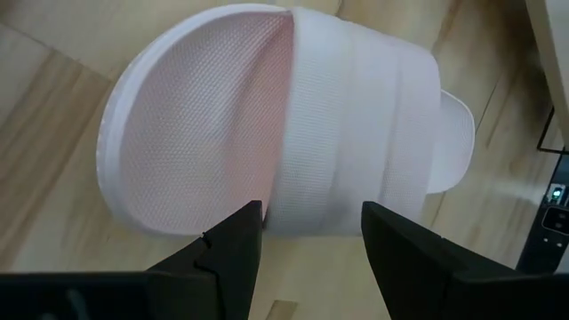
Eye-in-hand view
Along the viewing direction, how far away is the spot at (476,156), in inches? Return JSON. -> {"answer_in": 12.7}
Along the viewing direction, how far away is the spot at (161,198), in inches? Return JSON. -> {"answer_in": 4.3}
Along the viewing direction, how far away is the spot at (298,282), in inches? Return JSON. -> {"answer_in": 7.7}
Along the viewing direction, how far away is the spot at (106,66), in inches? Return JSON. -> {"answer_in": 4.2}
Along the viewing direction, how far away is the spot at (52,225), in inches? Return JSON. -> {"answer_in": 4.3}
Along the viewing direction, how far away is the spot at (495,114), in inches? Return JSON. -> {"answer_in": 12.8}
